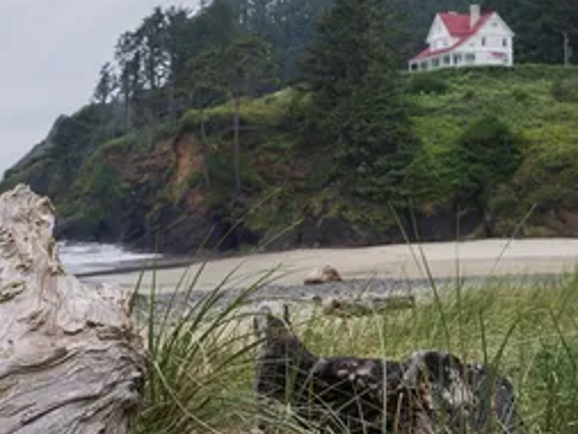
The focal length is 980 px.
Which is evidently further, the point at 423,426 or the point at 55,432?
the point at 423,426

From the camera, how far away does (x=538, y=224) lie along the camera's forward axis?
36.7 meters

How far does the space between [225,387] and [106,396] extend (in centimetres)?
84

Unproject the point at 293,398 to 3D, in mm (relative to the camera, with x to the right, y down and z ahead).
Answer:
(14, 617, 3338)

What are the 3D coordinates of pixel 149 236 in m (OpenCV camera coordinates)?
(-6.63, 0.93, 46.47)

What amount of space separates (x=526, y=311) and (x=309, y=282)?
46.8 ft

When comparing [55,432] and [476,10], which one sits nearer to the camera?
[55,432]

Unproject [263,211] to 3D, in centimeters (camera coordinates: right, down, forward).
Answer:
(-104, -23, 3992)

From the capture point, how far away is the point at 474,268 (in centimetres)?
1966

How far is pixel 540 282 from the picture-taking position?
7.15 meters

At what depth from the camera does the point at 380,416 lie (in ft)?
10.8

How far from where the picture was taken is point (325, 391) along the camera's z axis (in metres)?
3.34

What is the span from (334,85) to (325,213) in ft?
23.3

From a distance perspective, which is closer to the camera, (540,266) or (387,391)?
(387,391)

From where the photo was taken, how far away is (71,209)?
182 feet

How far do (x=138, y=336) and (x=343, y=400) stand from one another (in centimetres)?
94

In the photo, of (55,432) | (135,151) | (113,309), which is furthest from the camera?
(135,151)

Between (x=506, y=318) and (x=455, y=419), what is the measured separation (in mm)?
2039

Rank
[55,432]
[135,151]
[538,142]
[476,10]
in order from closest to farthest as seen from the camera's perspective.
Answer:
[55,432]
[538,142]
[135,151]
[476,10]

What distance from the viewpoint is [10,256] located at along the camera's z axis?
3.08 meters

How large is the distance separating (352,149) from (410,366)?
37.6 meters

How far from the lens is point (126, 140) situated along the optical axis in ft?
186

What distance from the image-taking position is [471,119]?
43.9 metres
